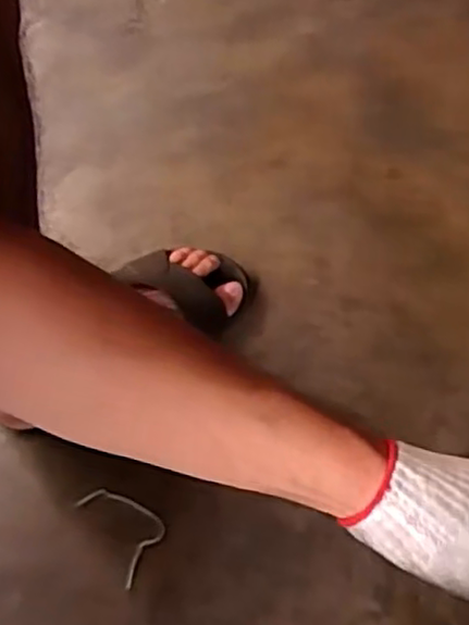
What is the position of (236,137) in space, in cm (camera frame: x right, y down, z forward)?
(0.3, -19.9, 80.8)

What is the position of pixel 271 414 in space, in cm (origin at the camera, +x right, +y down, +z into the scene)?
(1.9, 5.1, 37.1)

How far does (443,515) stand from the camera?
0.360 m

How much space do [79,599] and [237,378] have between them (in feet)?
1.183

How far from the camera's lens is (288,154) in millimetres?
801

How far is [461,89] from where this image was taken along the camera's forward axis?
0.817m

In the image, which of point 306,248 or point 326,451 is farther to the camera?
point 306,248

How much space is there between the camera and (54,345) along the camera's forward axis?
36.7 cm

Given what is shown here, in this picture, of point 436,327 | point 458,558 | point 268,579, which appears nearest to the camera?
point 458,558

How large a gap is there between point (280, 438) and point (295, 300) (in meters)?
0.375

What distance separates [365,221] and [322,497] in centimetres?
43.4

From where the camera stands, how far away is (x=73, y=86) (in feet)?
2.832

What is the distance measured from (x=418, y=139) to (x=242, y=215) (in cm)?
22.5

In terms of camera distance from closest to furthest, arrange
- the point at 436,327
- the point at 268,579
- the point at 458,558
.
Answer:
the point at 458,558, the point at 268,579, the point at 436,327

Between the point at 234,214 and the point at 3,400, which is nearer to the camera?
the point at 3,400

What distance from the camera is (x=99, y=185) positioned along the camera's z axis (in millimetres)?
792

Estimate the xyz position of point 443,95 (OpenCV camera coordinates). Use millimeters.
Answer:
(246, -257, 821)

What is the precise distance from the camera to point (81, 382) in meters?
0.372

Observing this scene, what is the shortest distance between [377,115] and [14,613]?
61.9cm

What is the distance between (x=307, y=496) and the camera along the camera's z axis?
1.273ft

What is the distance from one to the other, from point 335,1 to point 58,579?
726 millimetres

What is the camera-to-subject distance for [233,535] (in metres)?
0.649

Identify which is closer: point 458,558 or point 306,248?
point 458,558
